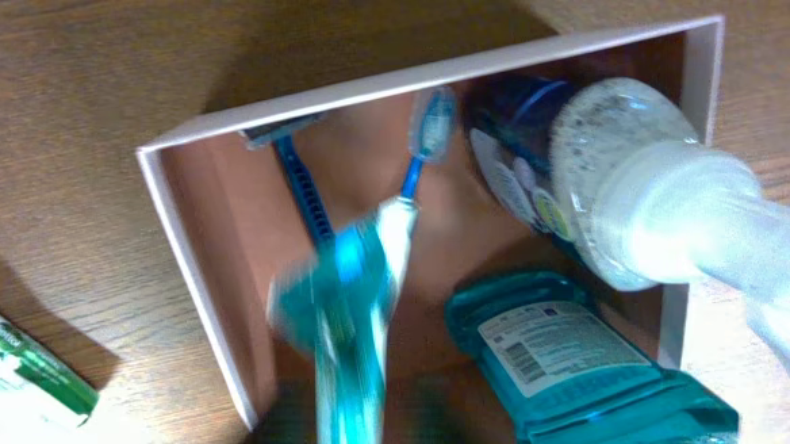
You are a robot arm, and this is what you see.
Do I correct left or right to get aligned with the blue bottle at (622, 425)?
Right.
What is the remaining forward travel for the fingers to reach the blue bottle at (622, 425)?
Around 5.3 cm.
